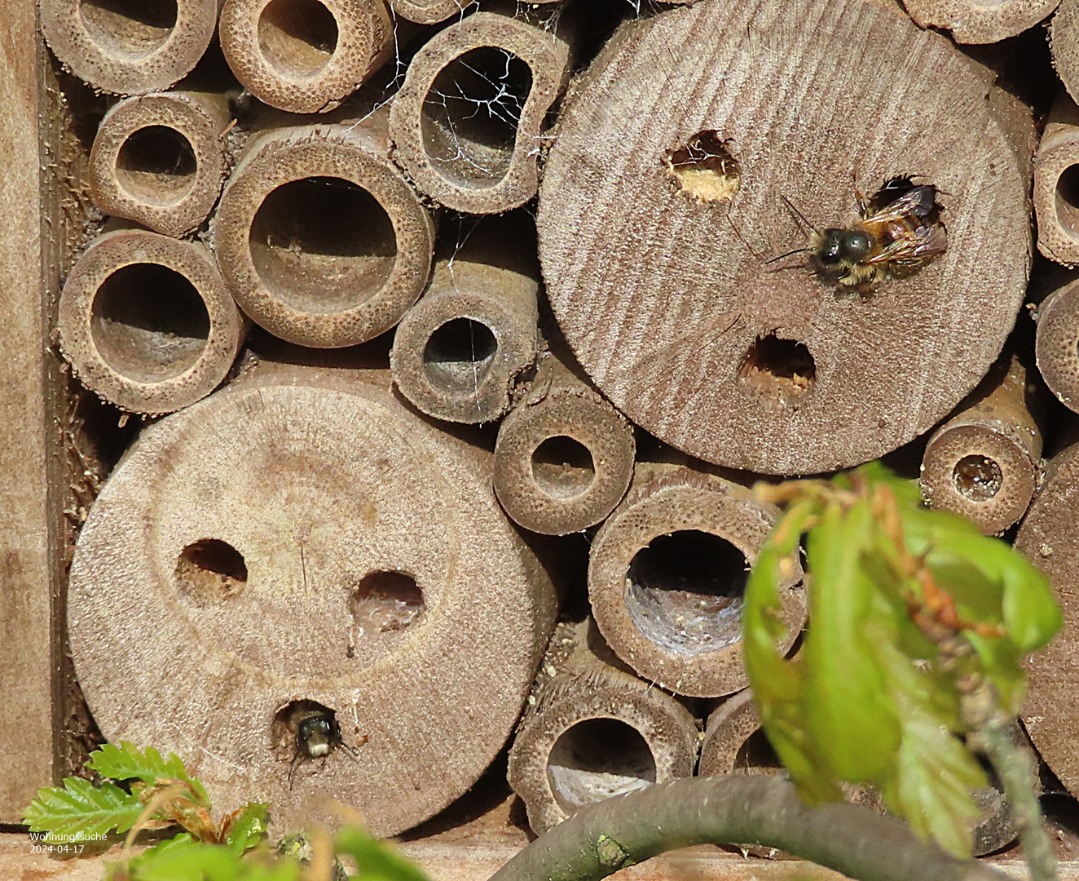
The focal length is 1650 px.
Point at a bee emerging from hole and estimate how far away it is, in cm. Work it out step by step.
Location: (878, 236)
Endpoints: (768, 261), (939, 214)
Span in the image = √((939 - 768)² + (261 - 214)²) = 177 px
Physical span ≈ 1.5 cm
Distance = focal length · physical span / span in the image = 1650 · 1.5 / 177 = 14.0 cm
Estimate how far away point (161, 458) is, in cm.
15.7
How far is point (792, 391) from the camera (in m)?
0.148
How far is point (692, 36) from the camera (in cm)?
13.8
